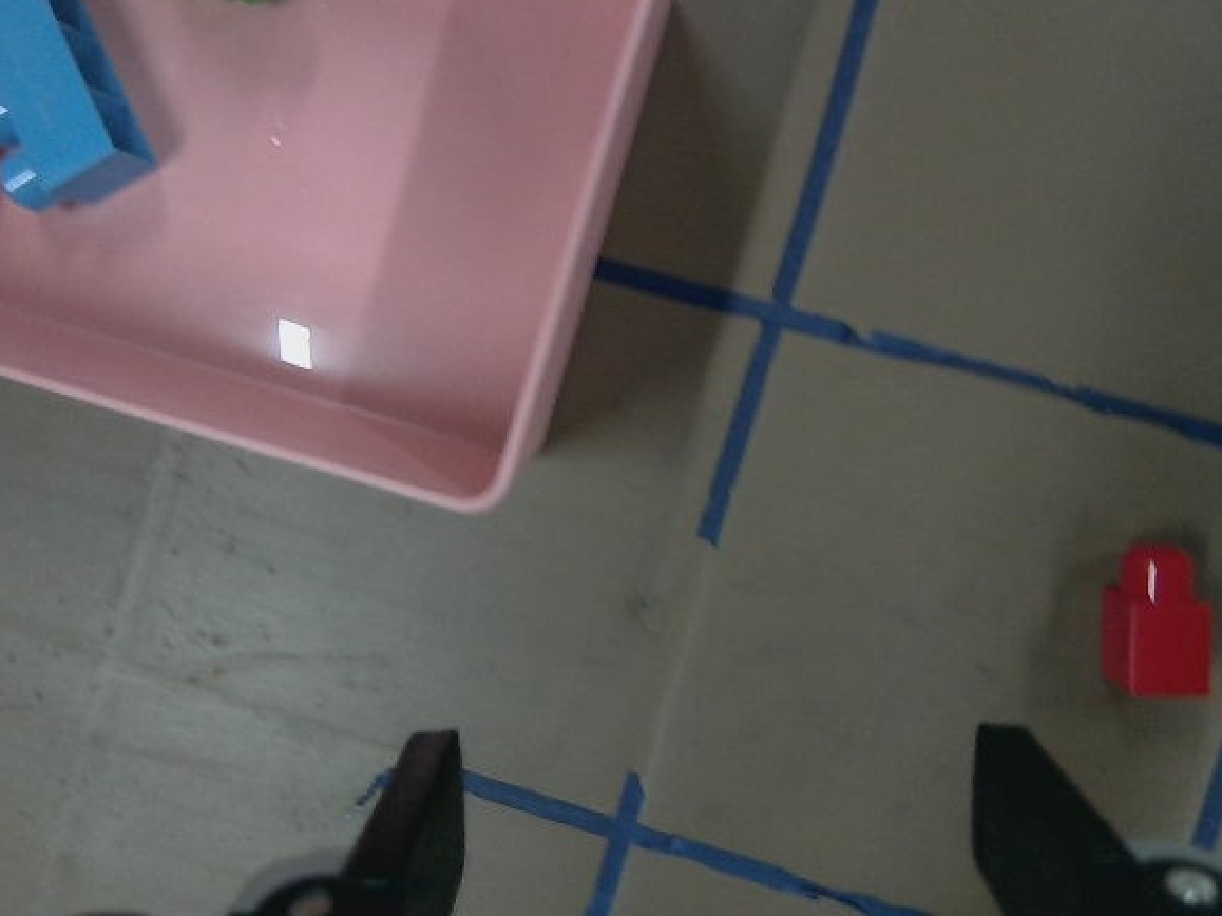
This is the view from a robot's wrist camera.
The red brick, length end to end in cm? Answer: Looks like 6.0 centimeters.
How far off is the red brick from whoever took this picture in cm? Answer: 38.4 centimeters from the camera.
